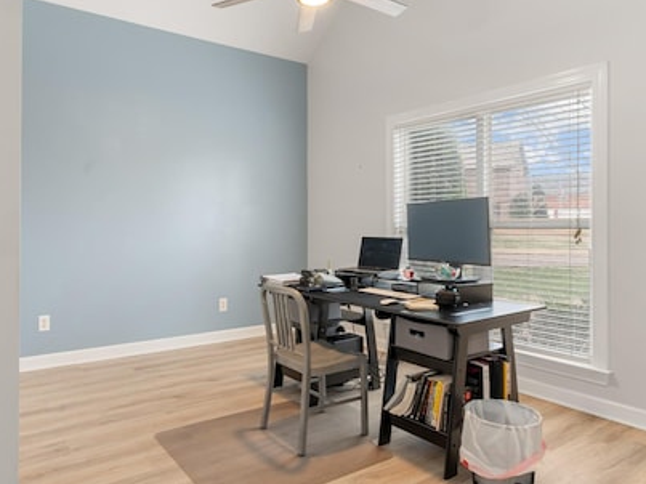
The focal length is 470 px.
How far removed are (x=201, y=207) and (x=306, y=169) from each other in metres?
1.33

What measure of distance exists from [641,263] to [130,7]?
4.11m

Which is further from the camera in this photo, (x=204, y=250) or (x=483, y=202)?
(x=204, y=250)

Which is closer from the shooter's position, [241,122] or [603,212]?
[603,212]

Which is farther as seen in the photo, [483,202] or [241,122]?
[241,122]

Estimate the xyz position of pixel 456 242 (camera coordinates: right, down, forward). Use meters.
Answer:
(0.74, 0.00, 2.83)

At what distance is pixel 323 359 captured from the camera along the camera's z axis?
2551 millimetres

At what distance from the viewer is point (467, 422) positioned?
7.04 feet

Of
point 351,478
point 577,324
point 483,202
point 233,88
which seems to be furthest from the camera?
point 233,88

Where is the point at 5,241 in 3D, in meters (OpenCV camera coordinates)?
(-1.00, 0.00, 1.37)

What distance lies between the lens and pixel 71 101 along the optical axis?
3593mm

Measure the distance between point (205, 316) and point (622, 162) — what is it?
343 cm

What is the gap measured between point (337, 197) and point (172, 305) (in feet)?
6.39

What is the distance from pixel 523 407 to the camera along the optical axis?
7.56 feet

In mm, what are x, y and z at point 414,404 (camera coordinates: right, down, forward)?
(442, 816, 2497)

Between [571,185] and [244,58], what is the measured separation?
123 inches

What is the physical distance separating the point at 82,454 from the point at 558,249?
3106 millimetres

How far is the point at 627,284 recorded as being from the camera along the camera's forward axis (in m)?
3.00

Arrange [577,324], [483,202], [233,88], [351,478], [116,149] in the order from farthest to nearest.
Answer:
[233,88], [116,149], [577,324], [483,202], [351,478]

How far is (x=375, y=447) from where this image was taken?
2529 mm

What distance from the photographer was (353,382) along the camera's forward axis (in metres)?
3.48

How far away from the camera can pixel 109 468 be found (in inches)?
85.6

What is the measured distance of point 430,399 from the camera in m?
2.42
